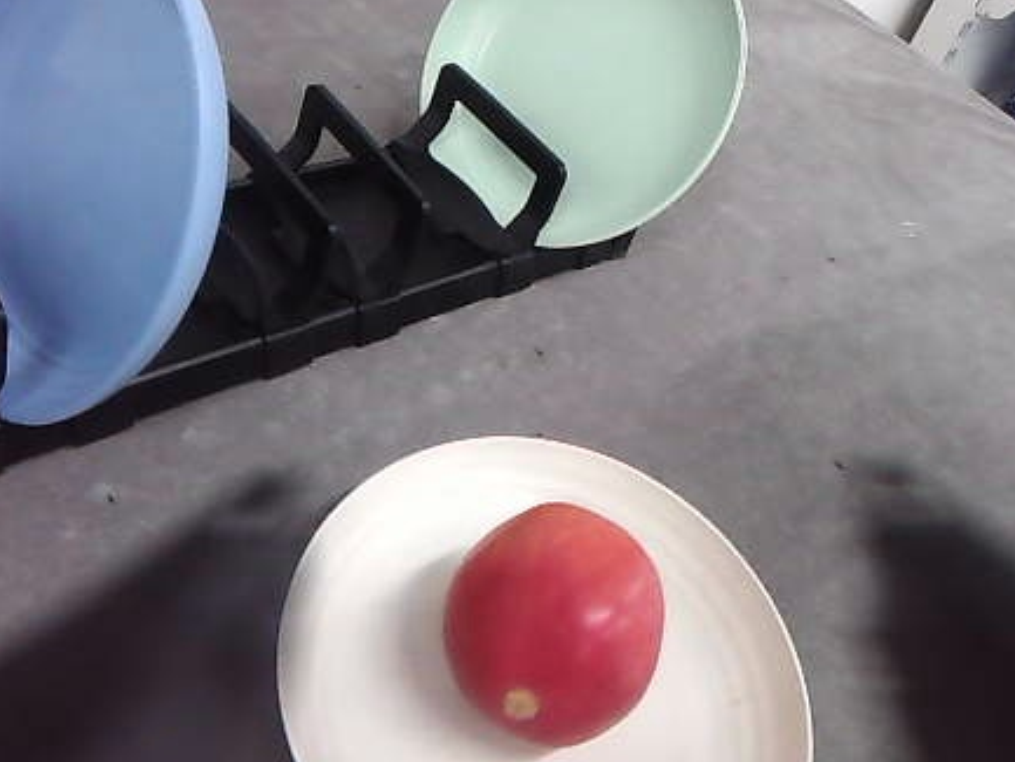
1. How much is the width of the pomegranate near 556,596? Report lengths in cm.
7.5 centimeters.
